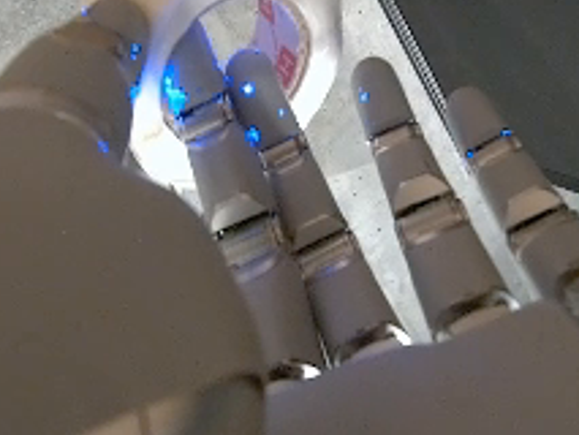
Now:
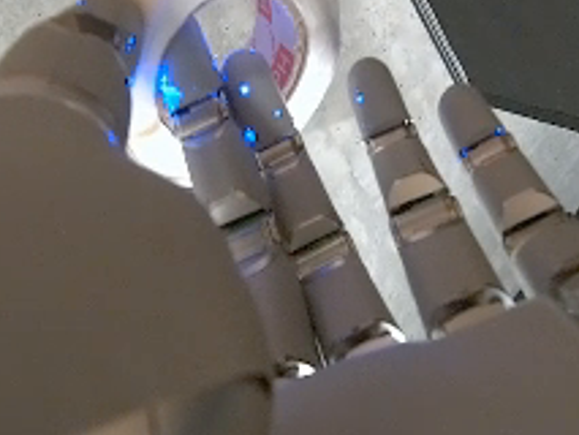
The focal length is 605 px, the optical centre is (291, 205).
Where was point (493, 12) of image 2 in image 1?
[488, 73]
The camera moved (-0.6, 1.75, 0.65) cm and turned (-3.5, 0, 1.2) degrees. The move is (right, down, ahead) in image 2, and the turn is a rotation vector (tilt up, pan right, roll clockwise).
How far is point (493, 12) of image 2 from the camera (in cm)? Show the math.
Same point in image 1: (488, 73)
Lens distortion: small, but non-square pixels can throw off triangulation
Depth by eye ≈ 88.0 cm
